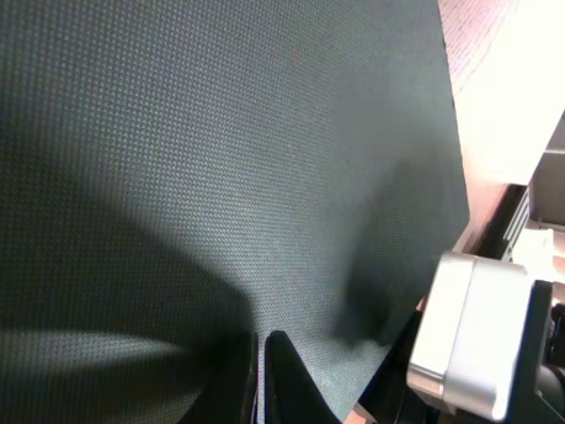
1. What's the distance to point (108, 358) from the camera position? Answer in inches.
2.5 inches
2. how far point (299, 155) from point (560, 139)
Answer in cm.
407.7 centimeters
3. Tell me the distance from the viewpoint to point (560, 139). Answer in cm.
341.8 centimeters
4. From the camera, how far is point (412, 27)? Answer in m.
0.116 meters
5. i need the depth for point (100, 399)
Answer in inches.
2.5 inches
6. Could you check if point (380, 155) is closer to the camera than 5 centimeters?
No
